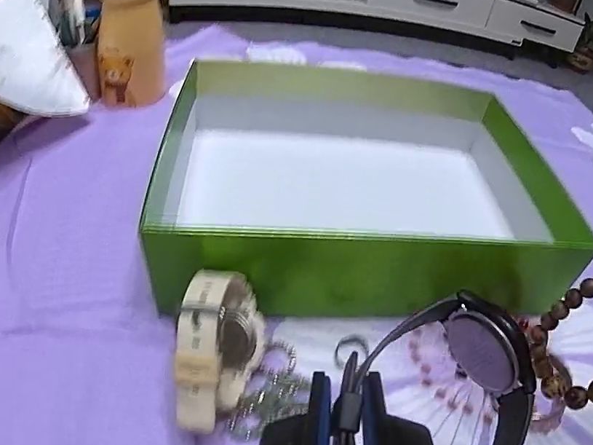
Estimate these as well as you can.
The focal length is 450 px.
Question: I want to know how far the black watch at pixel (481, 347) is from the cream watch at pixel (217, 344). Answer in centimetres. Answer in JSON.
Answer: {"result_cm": 11.5}

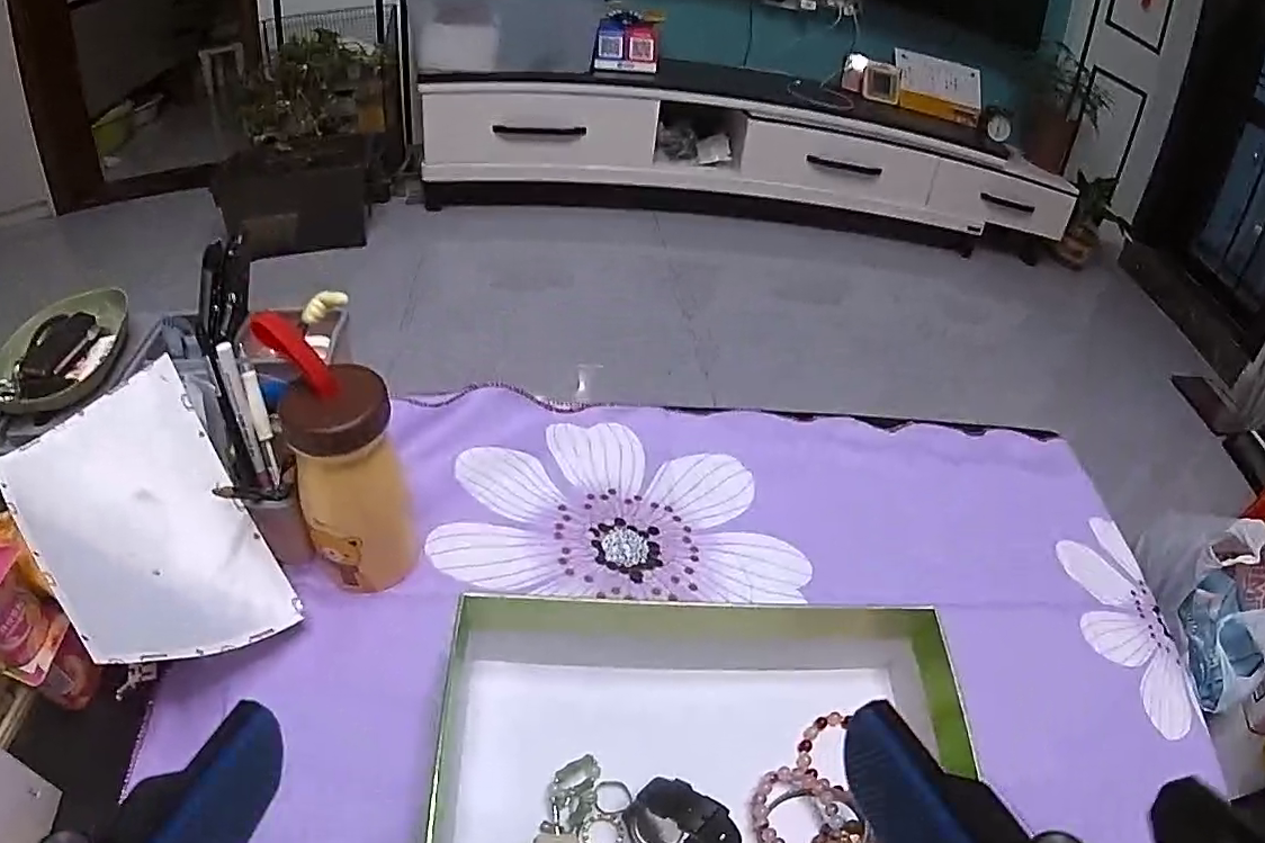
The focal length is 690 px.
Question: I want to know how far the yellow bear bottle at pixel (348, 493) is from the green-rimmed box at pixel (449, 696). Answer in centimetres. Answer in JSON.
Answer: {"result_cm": 13.2}

